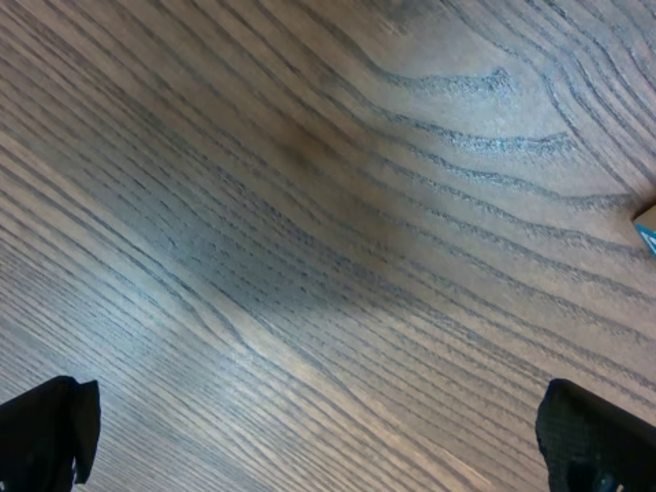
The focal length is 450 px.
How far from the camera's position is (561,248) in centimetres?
16.0

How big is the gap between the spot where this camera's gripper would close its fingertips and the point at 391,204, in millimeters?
82

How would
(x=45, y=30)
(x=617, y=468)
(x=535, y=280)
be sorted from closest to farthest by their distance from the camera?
(x=617, y=468) → (x=45, y=30) → (x=535, y=280)

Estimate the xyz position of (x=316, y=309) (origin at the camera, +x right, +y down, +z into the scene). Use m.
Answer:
(-0.005, 0.024, 0.171)

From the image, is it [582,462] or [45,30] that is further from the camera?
[45,30]

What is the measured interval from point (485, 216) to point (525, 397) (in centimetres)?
8.1

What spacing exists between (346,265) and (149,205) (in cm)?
7.5

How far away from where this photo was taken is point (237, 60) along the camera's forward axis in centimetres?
13.8

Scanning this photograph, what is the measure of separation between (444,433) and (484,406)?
2.1 centimetres

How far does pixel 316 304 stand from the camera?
170mm

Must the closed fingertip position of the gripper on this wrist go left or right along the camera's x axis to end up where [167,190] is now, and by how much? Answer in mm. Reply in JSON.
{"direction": "left", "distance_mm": 50}

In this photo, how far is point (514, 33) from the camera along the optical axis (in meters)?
0.135

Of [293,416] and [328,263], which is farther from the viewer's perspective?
[293,416]

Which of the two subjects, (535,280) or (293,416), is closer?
(535,280)

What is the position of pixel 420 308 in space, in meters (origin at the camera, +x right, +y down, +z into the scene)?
(0.035, 0.023, 0.170)

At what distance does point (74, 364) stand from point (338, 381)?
113 mm

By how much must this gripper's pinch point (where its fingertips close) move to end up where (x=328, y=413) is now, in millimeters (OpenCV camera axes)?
(7, 38, 95)

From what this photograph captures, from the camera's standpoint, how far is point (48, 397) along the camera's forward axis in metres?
0.080

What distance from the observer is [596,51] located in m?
0.136

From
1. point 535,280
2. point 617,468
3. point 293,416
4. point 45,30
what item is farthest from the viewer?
point 293,416

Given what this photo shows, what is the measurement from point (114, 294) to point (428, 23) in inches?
5.80

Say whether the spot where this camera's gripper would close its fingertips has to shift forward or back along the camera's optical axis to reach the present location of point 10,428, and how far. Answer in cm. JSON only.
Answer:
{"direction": "back", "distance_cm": 2.6}

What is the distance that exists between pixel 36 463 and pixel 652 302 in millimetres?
194

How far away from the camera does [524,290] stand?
16.6cm

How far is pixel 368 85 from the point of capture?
5.53 inches

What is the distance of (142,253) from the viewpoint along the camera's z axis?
0.536 feet

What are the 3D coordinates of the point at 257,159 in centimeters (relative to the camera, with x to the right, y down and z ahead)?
(-2.4, -2.9, 15.0)
